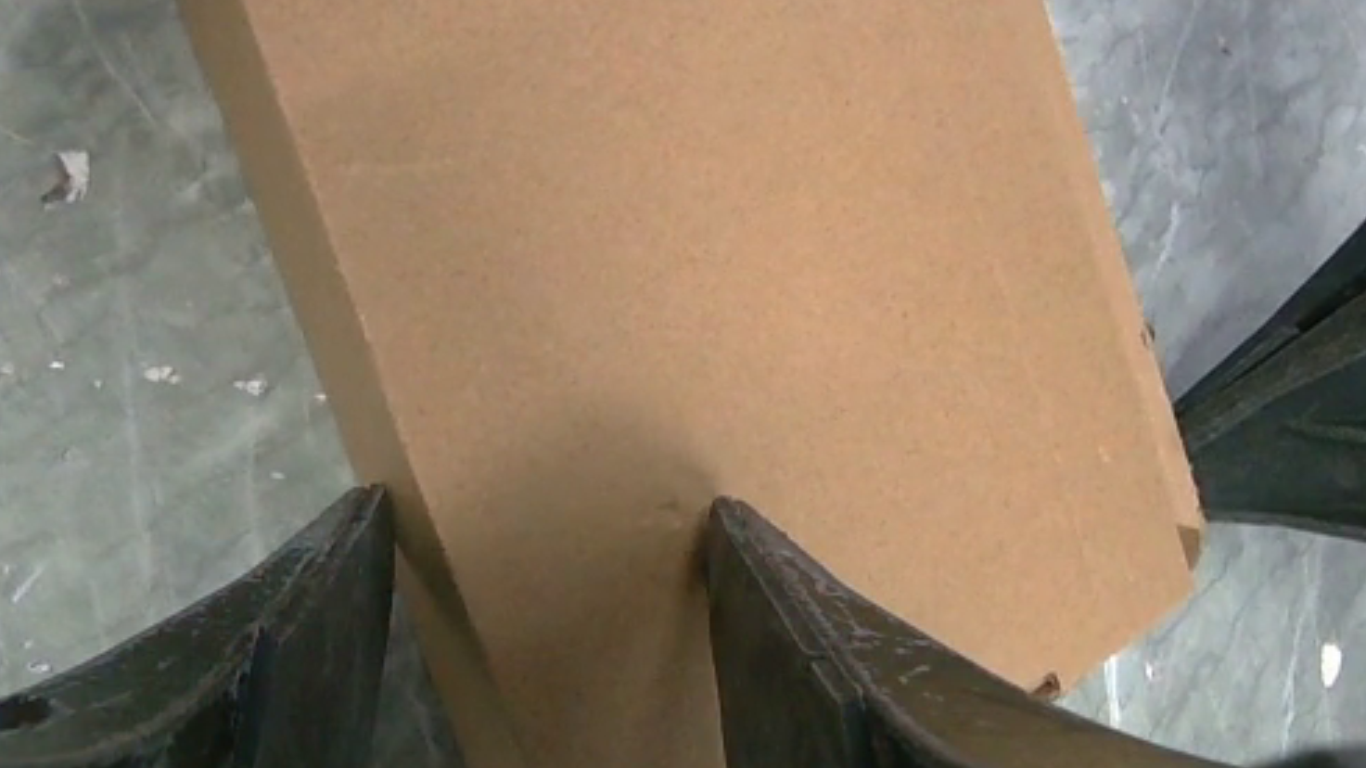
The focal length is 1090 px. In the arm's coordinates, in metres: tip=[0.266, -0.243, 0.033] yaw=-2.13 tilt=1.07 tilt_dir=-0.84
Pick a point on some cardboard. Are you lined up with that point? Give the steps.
Cardboard: at (624, 43)
Spot straight below the gripper: (571, 528)
Error right in the image ≈ 0.004 m
Error up in the image ≈ 0.066 m
Image right, in the arm's axes = (cos(yaw), sin(yaw)) = (cos(-2.13), sin(-2.13)) = (-0.531, -0.848)
Image up, in the arm's axes = (-sin(yaw), cos(yaw)) = (0.848, -0.531)
Move = error right × image right + error up × image up = 0.004 × (-0.531, -0.848) + 0.066 × (0.848, -0.531) = (0.054, -0.038) m
New position = tip + move = (0.266, -0.243) + (0.054, -0.038) = (0.320, -0.281) m
Distance to move = √(0.054² + (-0.038)²) = 0.066 m
Lined up (within 0.02 m)? 0.066 ≥ 0.02, so no
